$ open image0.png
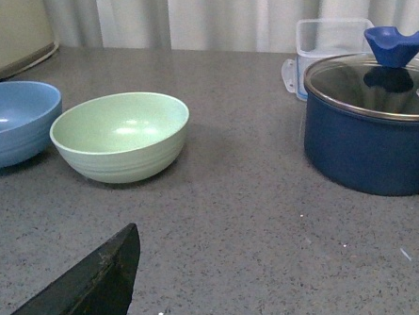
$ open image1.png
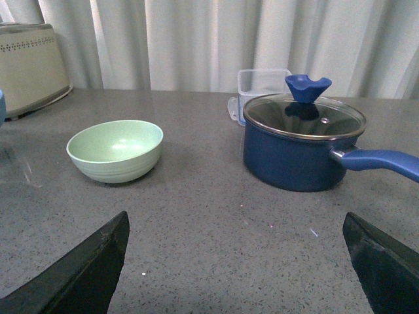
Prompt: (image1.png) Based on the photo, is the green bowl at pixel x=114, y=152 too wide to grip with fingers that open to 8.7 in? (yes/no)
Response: No

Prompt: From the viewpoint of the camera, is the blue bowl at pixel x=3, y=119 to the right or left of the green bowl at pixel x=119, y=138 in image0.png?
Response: Left

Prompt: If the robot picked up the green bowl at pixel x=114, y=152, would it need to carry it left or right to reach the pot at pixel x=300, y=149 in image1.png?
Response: Right

